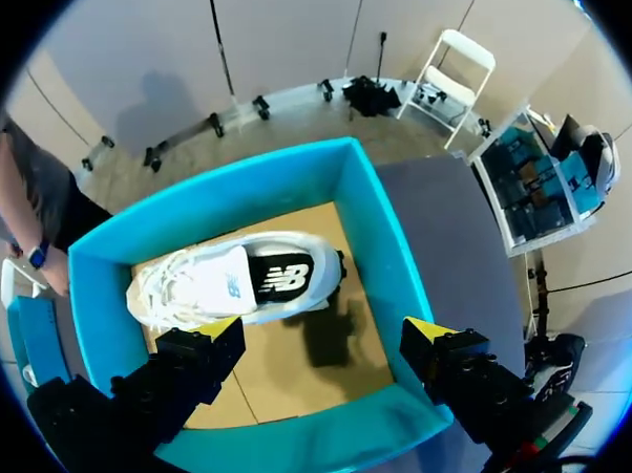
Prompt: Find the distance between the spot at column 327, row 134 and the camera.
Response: ~130.6 cm

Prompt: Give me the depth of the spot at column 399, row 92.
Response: ~148.5 cm

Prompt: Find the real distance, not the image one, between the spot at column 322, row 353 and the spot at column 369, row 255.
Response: ~14.5 cm

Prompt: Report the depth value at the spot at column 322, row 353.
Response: ~26.2 cm

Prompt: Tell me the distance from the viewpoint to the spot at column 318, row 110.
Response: ~136.1 cm

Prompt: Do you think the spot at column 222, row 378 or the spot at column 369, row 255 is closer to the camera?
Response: the spot at column 222, row 378

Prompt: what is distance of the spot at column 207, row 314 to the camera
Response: ~18.3 cm

